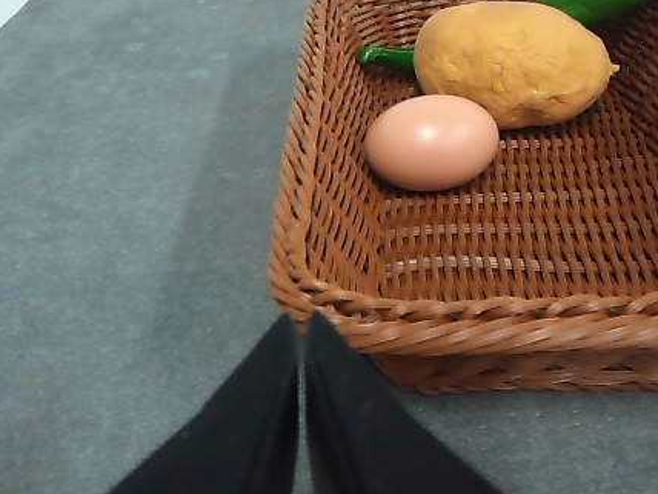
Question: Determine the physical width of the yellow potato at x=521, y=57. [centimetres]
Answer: 6.0

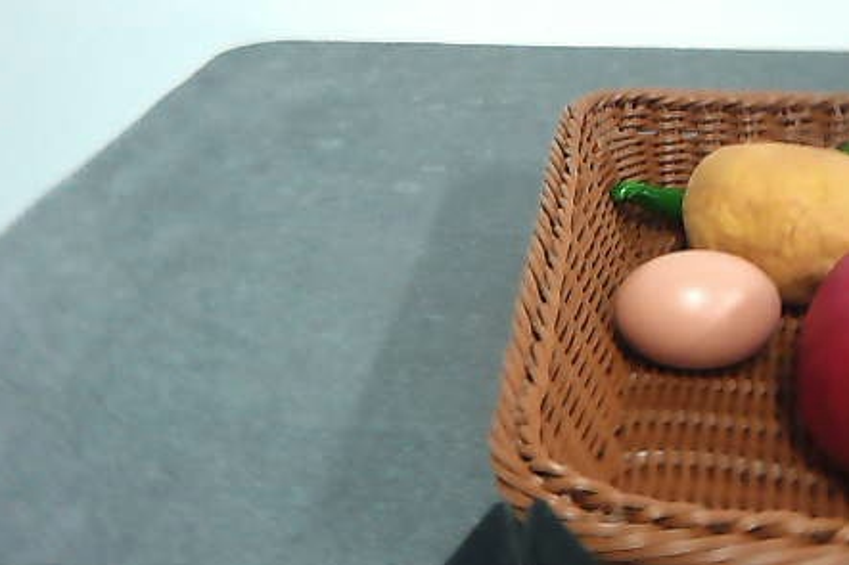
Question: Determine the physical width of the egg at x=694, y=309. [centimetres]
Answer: 6.0

